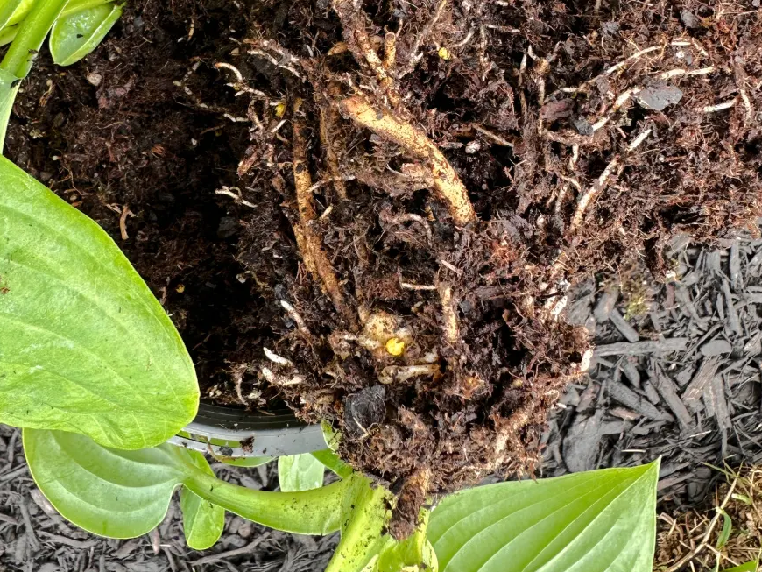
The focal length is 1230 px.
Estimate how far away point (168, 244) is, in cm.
46.1
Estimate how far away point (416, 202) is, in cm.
40.1
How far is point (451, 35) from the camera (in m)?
0.406
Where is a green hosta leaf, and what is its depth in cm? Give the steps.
Pixel: (151, 487)
Endpoints: (31, 469), (339, 515)
Size in pixels = sqrt((339 - 31)**2 + (515 - 469)**2) = 311 px
True size ~ 12.2 cm
Distance = focal length * true size / size in pixels = 1230 * 12.2 / 311 = 48.3 cm
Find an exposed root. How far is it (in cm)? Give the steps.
Pixel: (309, 220)
Endpoints: (298, 101), (340, 311)
Size in pixels = sqrt((340 - 298)**2 + (311 - 101)**2) = 214 px
True size ~ 7.1 cm
Distance = focal length * true size / size in pixels = 1230 * 7.1 / 214 = 40.8 cm
